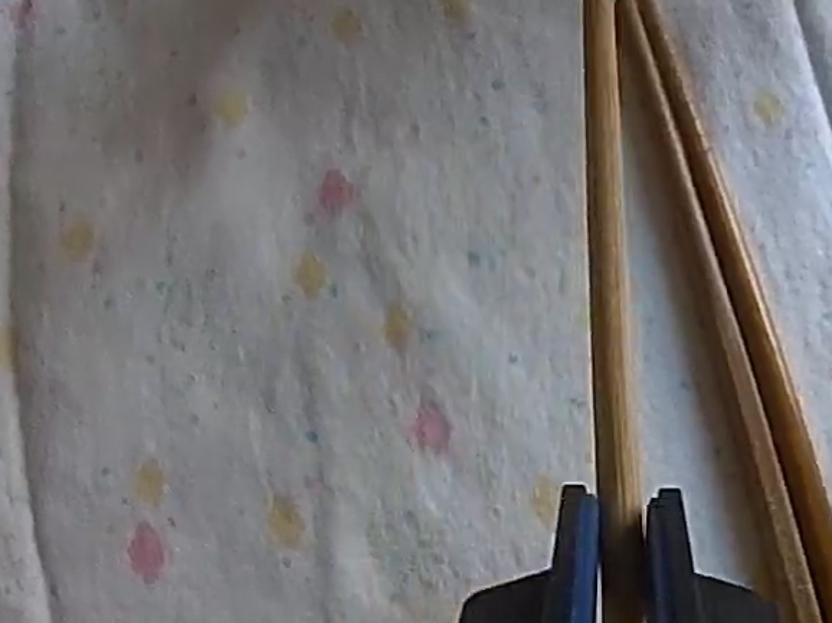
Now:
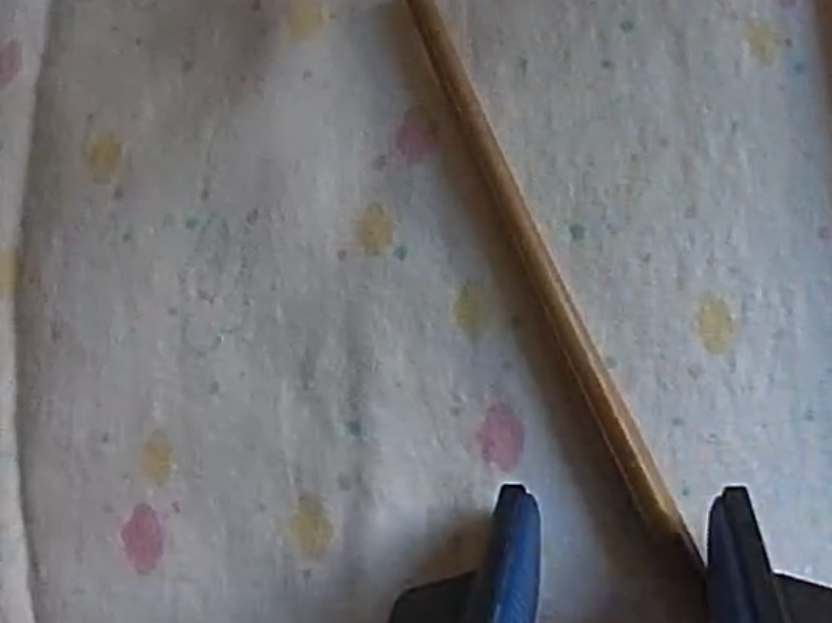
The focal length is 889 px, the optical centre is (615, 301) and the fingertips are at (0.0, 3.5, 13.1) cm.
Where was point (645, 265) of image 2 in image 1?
[533, 278]
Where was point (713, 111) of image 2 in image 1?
[573, 148]
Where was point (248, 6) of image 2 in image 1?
[185, 103]
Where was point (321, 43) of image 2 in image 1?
[249, 128]
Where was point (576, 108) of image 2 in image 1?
[462, 159]
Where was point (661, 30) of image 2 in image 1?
[525, 86]
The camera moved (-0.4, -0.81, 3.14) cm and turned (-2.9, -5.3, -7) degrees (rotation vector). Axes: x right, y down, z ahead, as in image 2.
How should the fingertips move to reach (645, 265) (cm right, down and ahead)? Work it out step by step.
In image 1: (533, 278)
Lens distortion: small
With the camera's turn undone = (533, 278) rotated by (2.9, 5.3, 7) degrees = (621, 228)
Shift in y = 228 - 265 = -37 px
Pixels from centre = 228 - 301 = -73 px
Depth = (focal length * move down - pixels from centre * move ahead) / shift = (889 * (-0.81) - (-73) * 3.14) / (-37) = (-720.09 - (-229.22)) / (-37) = -490.87 / (-37) = 13.3 cm
Right of the camera = (x - centre x) * depth / focal length = (645 - 615) * 13.3 / 889 = 0.4 cm
Down from the camera = (y - centre y) * depth / focal length = (265 - 301) * 13.3 / 889 = -0.5 cm
Offset = (right, down, depth) - fingertips = (0.4, -0.5, 13.3) - (0.0, 3.5, 13.1) = (0.4, -4.0, 0.2) cm
Between the fingers? no
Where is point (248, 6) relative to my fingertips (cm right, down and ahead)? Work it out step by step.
In image 1: (185, 103)
Lens distortion: too large to triangulate
Estimated depth ~ 13.8 cm
Right of the camera ~ -6.3 cm
Down from the camera ~ -5.1 cm
Offset = (right, down, depth) - fingertips = (-6.3, -5.1, 13.8) - (0.0, 3.5, 13.1) = (-6.3, -8.6, 0.7) cm
Between the fingers? no
